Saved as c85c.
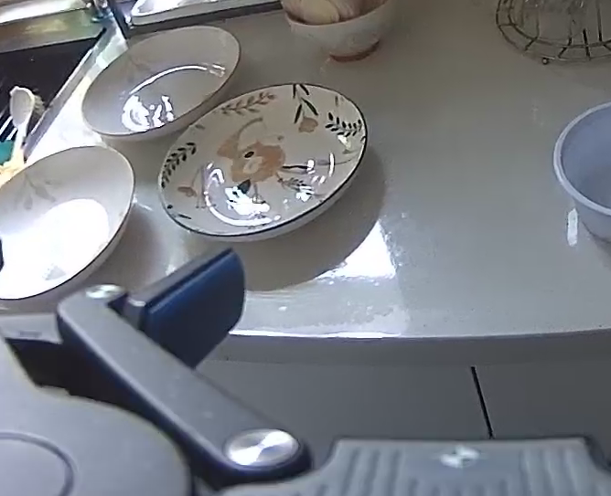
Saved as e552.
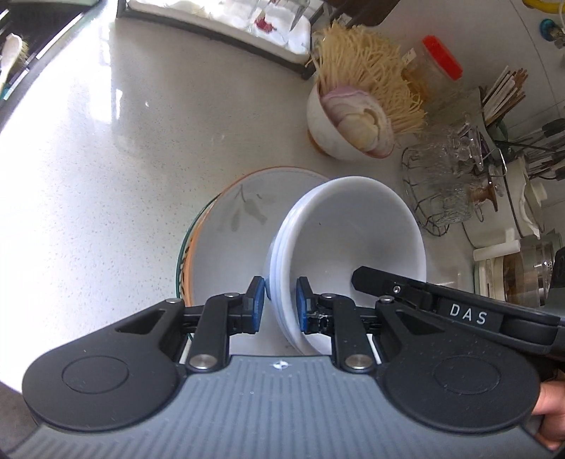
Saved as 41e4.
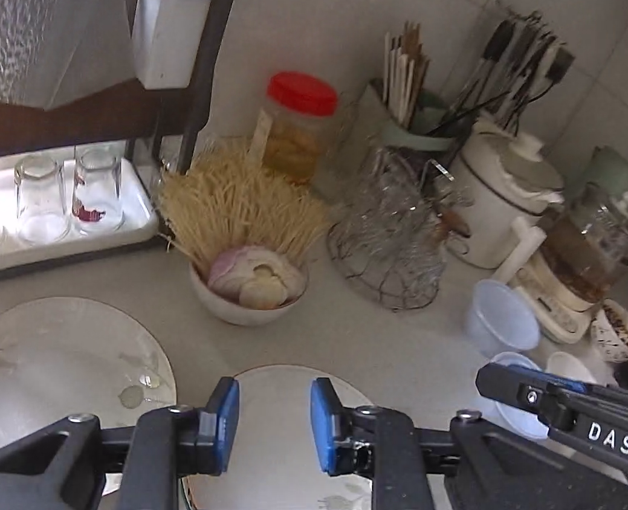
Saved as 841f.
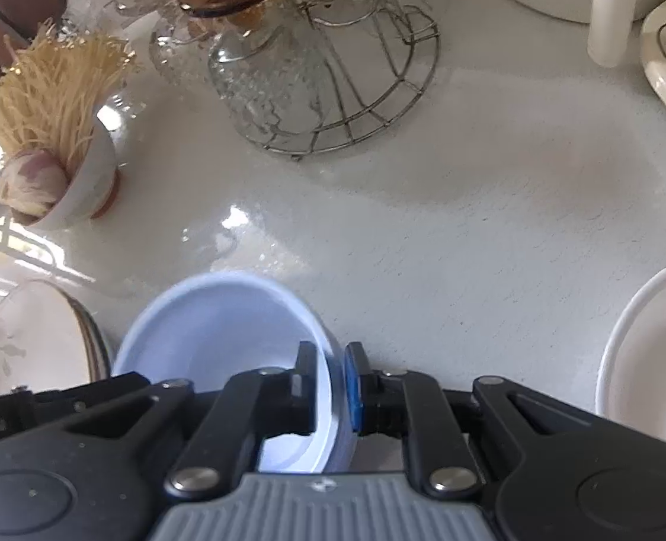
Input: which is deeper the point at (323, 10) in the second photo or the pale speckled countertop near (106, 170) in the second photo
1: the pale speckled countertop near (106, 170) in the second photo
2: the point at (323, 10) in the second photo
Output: 2
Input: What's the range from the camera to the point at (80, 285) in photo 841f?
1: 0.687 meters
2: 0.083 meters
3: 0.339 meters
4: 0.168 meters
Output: 3
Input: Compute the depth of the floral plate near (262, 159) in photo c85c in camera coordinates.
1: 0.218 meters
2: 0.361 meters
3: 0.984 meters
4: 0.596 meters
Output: 4
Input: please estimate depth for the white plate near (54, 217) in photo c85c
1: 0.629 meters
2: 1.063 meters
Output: 1
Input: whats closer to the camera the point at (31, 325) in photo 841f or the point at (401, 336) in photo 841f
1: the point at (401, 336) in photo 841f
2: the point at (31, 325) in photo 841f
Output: 1
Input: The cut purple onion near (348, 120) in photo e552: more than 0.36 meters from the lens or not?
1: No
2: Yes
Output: 1
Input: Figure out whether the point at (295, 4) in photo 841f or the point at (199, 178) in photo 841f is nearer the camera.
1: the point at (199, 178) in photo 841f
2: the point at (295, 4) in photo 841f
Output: 2
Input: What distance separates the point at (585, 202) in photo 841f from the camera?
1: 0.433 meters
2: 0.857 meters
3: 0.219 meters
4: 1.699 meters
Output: 3
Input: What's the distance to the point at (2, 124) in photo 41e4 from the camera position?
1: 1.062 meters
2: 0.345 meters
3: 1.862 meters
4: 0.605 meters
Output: 2
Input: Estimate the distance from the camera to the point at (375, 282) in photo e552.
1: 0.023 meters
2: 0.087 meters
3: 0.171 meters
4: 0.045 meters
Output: 3
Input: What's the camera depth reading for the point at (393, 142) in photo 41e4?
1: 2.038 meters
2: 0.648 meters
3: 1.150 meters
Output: 2
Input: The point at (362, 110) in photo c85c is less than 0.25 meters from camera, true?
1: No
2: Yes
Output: 1
